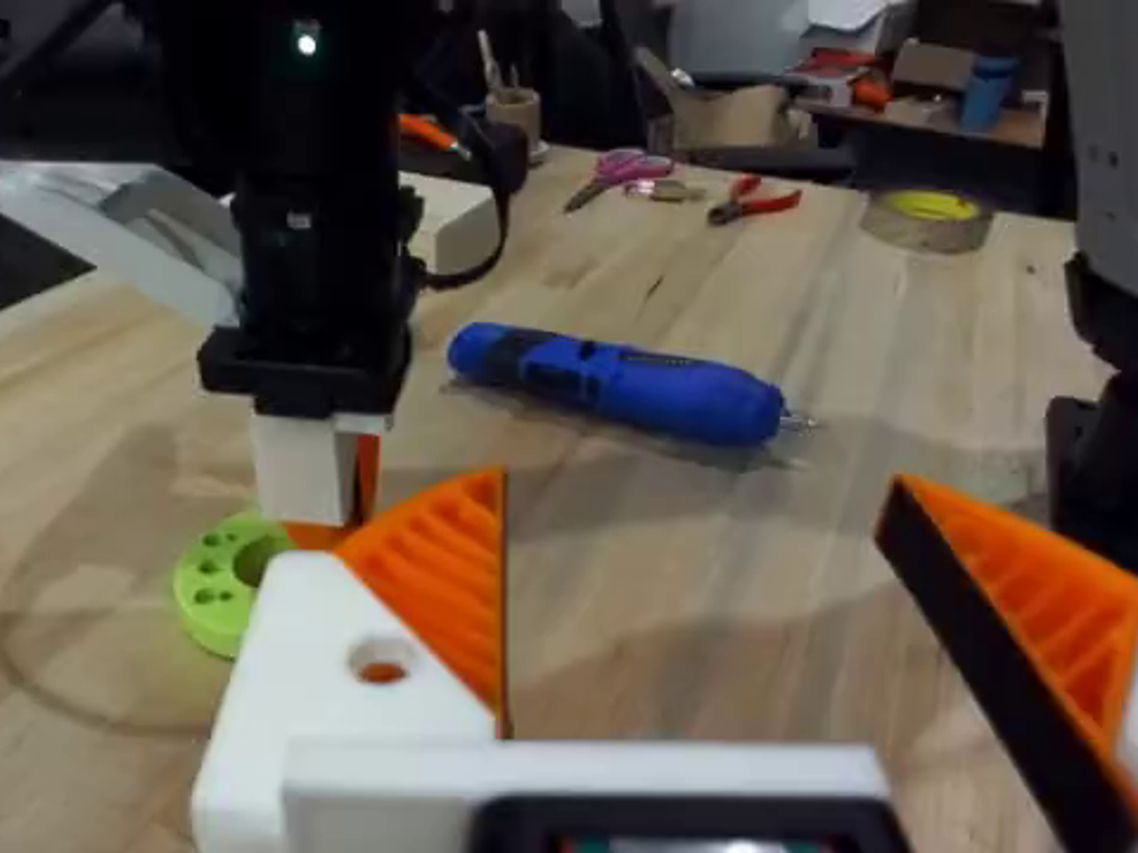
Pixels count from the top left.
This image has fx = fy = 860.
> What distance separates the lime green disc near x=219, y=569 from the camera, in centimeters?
That's 38.5 cm.
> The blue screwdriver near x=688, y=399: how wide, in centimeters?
Looks like 4.3 cm.
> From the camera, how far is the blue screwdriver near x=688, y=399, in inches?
That's 19.1 in.
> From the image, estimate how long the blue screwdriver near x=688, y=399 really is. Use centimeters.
I'd put the blue screwdriver near x=688, y=399 at 22.9 cm.
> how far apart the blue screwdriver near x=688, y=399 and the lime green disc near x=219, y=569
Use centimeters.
That's roughly 26.5 cm.
